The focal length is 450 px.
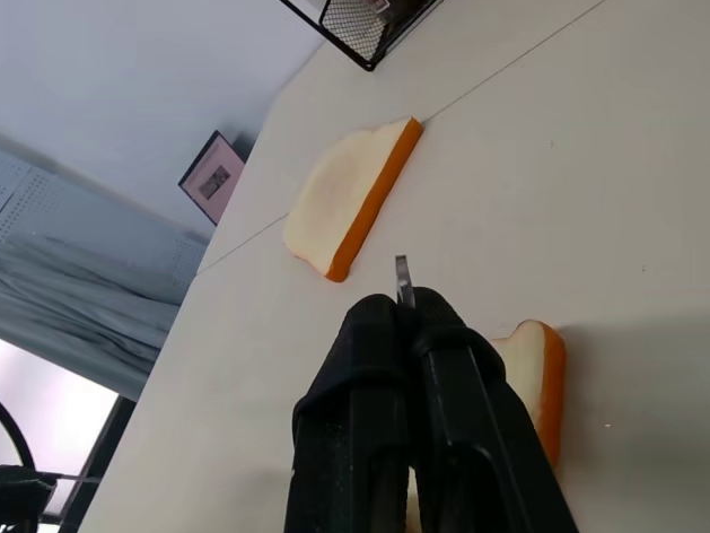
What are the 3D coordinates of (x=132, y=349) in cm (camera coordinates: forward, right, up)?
(126.5, -63.8, -23.8)

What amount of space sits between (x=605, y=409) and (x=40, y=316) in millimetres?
1419

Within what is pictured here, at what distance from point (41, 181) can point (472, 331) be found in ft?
5.05

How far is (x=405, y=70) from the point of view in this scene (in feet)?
1.20

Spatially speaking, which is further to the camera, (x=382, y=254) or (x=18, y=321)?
(x=18, y=321)

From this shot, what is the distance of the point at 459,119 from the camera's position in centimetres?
25.3

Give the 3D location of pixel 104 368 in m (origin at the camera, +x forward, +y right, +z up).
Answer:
(1.219, -0.695, -0.284)

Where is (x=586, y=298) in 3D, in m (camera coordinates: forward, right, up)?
(0.136, 0.071, -0.010)

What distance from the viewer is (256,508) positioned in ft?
0.77

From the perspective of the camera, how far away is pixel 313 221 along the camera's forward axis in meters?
0.34

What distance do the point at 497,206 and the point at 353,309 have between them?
12.6 centimetres

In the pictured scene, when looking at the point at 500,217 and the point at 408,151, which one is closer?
the point at 500,217

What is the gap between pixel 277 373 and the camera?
0.29 meters

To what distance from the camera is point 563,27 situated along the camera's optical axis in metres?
0.21

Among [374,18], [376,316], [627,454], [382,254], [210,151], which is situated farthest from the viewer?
[210,151]

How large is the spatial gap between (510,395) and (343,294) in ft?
0.68

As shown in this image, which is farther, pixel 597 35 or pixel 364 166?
pixel 364 166

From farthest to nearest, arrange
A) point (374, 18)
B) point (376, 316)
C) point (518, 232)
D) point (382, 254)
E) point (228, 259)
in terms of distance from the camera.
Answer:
point (228, 259) → point (374, 18) → point (382, 254) → point (518, 232) → point (376, 316)

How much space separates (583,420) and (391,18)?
41.2 centimetres

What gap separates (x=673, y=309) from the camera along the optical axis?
0.377 feet

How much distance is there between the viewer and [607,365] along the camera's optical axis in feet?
0.40

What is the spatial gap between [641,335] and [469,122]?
6.23 inches

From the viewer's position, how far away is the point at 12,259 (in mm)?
1194
